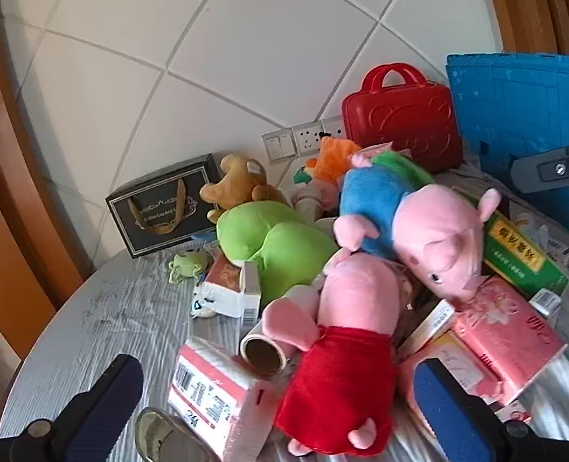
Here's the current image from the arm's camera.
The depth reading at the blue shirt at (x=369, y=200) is 31 cm.
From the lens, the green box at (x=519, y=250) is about 28 cm away.
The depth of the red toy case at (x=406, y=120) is 75 cm.
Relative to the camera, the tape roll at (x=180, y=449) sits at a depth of 28 cm.
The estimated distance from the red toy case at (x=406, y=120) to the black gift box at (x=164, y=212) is 64 cm.
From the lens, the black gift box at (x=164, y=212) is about 77 cm away.
